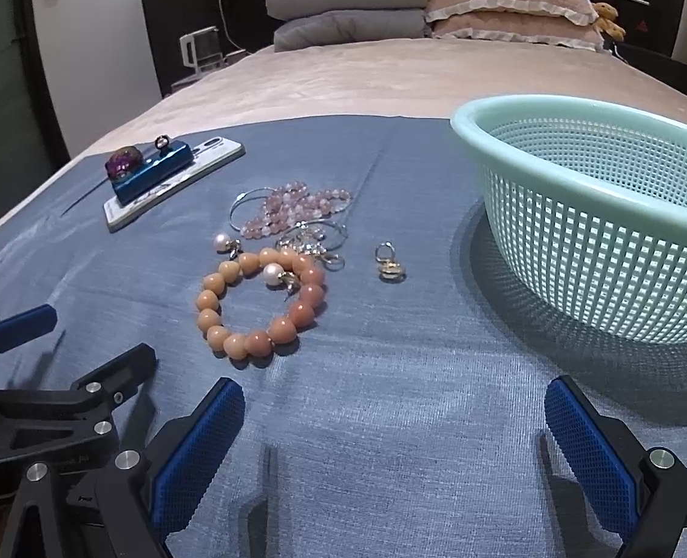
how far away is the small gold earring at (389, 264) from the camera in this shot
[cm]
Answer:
~20.0 cm.
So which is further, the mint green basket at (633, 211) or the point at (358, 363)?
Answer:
The point at (358, 363).
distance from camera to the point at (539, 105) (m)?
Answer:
~0.211 m.
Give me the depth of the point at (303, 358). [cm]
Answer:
~16.0 cm.
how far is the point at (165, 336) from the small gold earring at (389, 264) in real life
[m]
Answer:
~0.128 m.
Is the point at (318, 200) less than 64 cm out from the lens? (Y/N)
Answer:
Y.
